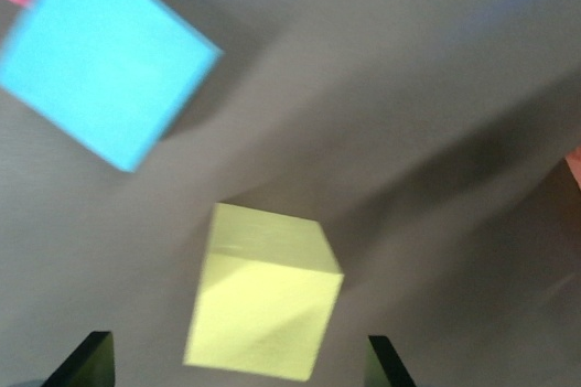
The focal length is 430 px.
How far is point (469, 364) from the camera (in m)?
0.288
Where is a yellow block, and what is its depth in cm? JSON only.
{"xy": [271, 273], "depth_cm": 18.5}
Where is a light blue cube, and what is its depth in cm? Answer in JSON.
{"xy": [98, 55], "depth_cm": 15.5}
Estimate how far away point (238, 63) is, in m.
0.215
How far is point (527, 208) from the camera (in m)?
0.251
